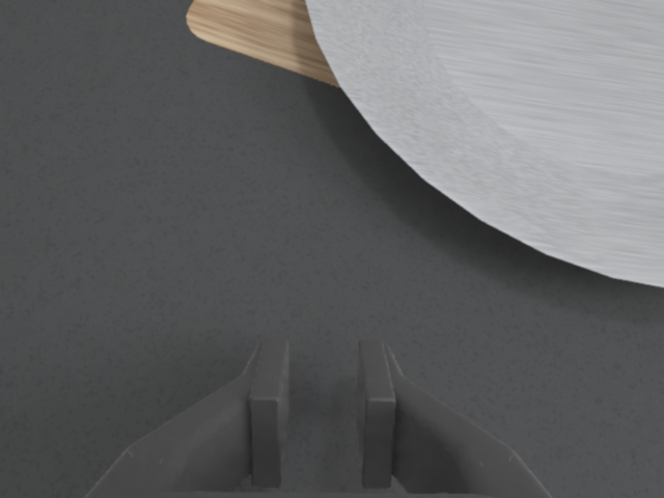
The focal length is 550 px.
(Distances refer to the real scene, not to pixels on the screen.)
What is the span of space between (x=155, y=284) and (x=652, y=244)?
162mm

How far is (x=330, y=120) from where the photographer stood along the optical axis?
204 mm

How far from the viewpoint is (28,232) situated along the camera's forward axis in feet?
0.547

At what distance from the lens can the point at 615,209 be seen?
0.193 meters

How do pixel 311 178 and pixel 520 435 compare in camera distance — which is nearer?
pixel 520 435

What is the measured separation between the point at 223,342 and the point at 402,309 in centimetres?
5.7

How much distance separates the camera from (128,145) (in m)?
0.186

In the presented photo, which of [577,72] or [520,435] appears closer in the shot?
[520,435]

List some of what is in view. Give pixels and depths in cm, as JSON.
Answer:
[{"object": "plate", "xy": [521, 113], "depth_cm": 21.5}]

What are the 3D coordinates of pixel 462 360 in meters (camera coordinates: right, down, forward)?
(0.041, 0.035, 0.171)

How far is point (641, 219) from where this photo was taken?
192mm

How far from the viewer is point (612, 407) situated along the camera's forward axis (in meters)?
0.172

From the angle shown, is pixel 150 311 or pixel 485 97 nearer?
pixel 150 311

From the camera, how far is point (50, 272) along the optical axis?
0.533ft

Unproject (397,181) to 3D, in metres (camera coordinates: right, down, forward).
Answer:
(0.024, -0.024, 0.197)

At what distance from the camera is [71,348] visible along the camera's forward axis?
6.07 inches

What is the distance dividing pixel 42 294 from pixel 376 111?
11.8 centimetres

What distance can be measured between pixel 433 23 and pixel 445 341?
13.6 cm
